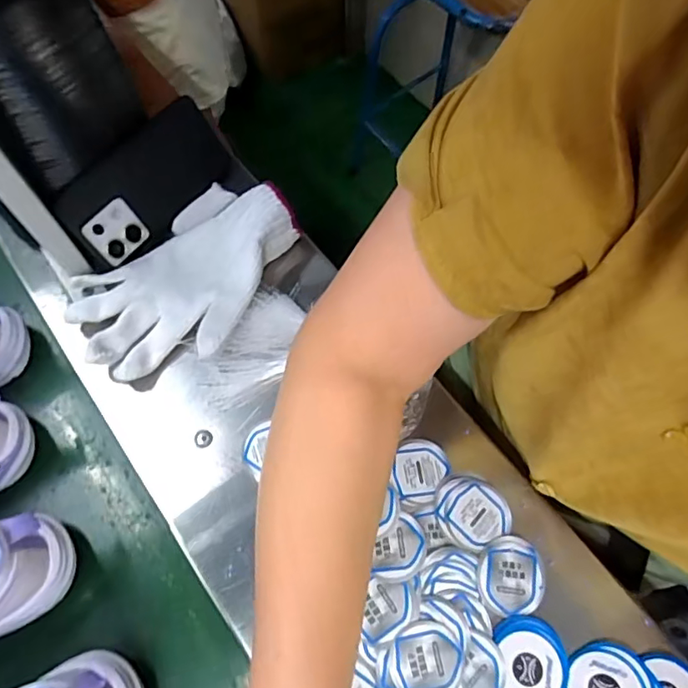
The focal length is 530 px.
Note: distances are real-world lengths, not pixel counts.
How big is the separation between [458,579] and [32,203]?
0.415 meters

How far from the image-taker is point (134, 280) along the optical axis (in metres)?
0.463

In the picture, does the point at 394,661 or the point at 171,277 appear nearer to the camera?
the point at 394,661

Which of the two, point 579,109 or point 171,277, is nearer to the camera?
point 579,109

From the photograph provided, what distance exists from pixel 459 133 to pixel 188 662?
15.27 inches

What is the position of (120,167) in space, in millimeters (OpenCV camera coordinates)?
(-194, -152, 466)

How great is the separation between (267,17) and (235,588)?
1637 millimetres

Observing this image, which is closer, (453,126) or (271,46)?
(453,126)

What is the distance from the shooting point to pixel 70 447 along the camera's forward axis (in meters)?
0.441

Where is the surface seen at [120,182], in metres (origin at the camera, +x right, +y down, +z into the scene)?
(-0.195, -0.140, 0.467)

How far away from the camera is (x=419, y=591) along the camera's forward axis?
36.0cm

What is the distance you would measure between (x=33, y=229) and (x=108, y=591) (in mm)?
288

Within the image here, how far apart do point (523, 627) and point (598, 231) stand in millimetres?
276

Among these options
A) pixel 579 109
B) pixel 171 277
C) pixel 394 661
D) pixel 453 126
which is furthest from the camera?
pixel 171 277

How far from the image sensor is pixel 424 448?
0.404m

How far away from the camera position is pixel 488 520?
0.380 metres

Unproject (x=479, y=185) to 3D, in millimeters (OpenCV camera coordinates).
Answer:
(53, -61, 212)

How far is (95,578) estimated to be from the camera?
399 millimetres

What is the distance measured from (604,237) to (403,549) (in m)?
0.253

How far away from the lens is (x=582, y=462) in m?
0.343

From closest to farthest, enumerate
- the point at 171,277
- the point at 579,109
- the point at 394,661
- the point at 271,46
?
the point at 579,109 → the point at 394,661 → the point at 171,277 → the point at 271,46

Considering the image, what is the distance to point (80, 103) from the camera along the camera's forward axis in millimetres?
441

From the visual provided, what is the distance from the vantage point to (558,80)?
18.5 centimetres
